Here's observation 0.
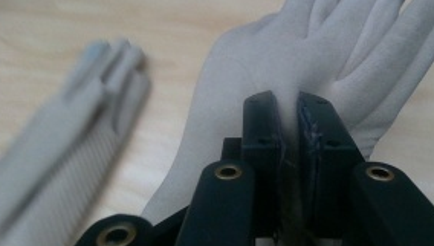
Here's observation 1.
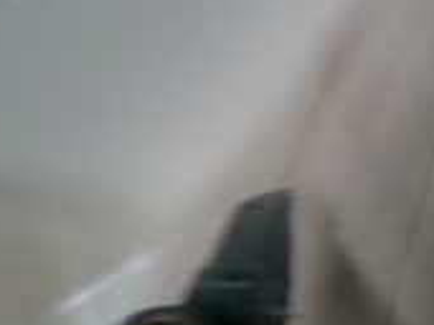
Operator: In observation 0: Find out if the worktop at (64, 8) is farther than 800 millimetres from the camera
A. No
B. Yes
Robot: A
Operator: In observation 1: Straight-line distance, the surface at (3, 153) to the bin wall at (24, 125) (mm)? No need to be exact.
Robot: 13 millimetres
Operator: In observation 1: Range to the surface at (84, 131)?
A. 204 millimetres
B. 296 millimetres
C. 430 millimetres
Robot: A
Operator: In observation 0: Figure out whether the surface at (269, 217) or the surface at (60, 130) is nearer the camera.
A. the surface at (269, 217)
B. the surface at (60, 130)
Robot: A
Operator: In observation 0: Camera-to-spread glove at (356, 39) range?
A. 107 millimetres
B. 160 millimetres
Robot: A
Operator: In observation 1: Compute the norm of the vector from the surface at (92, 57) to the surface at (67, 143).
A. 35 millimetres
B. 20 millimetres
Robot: A
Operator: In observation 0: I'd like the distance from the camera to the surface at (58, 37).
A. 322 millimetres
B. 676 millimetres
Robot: A
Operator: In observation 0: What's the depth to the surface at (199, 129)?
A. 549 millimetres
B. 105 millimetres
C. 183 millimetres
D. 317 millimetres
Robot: B
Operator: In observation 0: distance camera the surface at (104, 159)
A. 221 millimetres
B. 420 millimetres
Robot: A
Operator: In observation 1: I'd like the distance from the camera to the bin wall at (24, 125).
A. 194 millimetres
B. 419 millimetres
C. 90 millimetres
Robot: A
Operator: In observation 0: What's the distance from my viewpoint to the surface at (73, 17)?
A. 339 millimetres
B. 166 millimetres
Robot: A
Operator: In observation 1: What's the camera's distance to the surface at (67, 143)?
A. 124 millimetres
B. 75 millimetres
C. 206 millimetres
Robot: C
